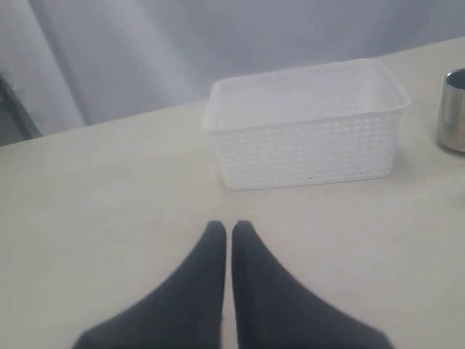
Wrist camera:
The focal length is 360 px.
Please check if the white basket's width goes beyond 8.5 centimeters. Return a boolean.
True
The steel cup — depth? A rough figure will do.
It's roughly 39 centimeters from the lens.
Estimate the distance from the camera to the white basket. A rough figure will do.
I'd estimate 37 centimeters.
